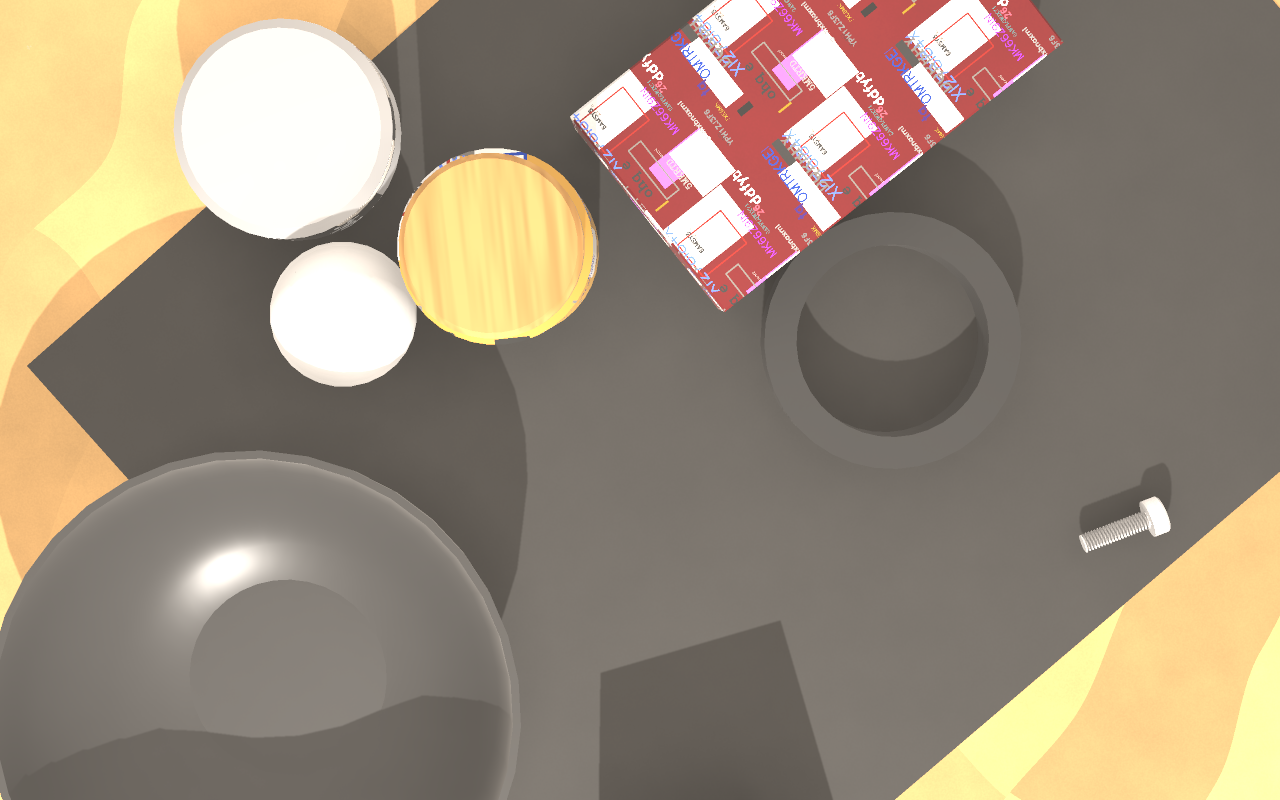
How much larger is the depth of the bowl at (255, 646) than that of the jar at (497, 246)? ~13.0 centimeters
From the camera, how far is the can at (287, 130)? ~73.2 centimeters
Distance of the ball at (342, 314) from camera < 100 centimeters? (yes/no) yes
Along the viewing direction, how far away is the point at (1077, 190)? ~76.9 centimeters
Depth estimate for the point at (679, 82), please. ~70.5 centimeters
Give the depth of the point at (497, 699) relative to the camera. ~73.8 centimeters
